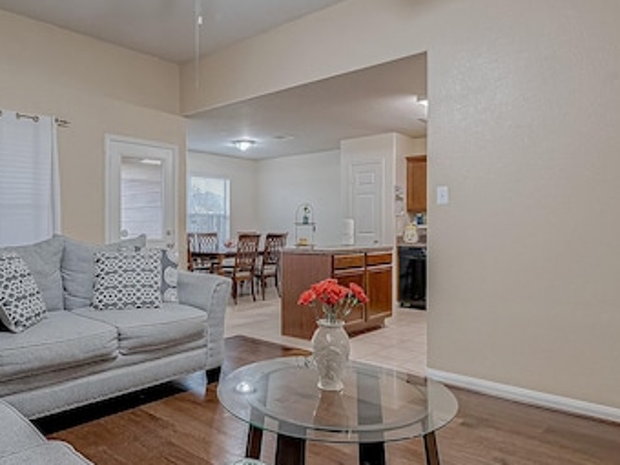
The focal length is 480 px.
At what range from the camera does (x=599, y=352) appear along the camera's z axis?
293 cm

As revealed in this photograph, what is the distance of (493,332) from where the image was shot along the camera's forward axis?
326 centimetres

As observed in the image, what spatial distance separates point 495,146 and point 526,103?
0.30 m

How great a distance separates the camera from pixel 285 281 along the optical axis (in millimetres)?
4731

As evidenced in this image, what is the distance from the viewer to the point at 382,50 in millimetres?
3635

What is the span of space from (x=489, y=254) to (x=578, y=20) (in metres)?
1.43

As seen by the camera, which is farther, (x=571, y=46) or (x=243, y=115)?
(x=243, y=115)

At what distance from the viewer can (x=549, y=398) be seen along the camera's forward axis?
3059mm

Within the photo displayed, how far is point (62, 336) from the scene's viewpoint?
237 cm

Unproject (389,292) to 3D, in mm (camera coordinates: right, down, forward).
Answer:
(829, 656, 5518)

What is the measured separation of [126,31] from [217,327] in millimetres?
2800

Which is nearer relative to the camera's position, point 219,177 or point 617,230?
point 617,230

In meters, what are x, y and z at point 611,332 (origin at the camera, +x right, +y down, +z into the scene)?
(1.62, 0.54, 2.90)

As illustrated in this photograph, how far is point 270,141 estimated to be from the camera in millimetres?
7070

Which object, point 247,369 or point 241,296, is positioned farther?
point 241,296

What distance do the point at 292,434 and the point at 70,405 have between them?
1540mm

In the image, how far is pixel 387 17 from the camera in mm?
3606

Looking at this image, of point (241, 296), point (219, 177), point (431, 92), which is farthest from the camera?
point (219, 177)

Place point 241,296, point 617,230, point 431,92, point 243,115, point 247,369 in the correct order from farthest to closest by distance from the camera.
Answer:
point 241,296 → point 243,115 → point 431,92 → point 617,230 → point 247,369

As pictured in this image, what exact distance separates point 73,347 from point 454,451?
1.93 meters

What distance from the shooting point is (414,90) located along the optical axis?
14.9 ft

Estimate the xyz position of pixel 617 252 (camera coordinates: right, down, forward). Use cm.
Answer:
(164, 10, 287)

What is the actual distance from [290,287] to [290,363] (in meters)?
2.52
